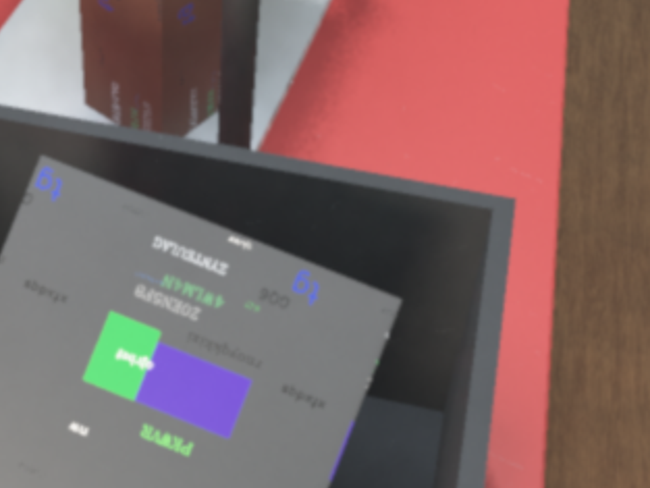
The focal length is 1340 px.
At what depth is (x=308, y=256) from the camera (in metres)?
0.717

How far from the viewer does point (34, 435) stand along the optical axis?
583mm

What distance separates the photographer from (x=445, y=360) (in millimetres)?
757

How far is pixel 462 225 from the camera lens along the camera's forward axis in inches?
26.78

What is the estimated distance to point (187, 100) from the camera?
0.898 m

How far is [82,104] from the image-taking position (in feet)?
3.066

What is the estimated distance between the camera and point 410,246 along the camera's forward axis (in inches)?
27.46
